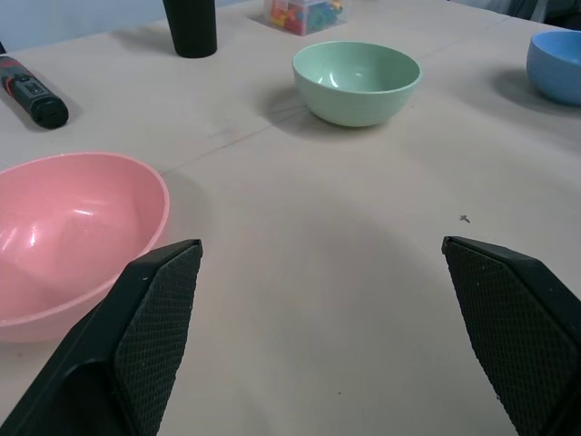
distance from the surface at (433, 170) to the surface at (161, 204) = 241 mm
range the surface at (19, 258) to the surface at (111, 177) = 82 mm
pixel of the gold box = not in the image
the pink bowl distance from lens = 268 mm
